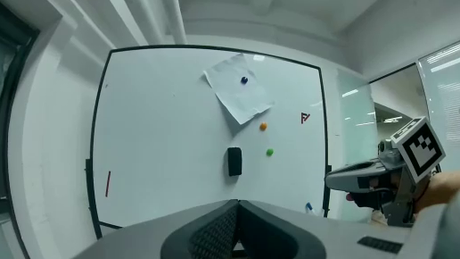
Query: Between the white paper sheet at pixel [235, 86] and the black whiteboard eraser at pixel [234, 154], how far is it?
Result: 30.4 cm
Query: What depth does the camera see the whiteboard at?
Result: 51.7 cm
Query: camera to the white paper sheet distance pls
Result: 59.2 cm
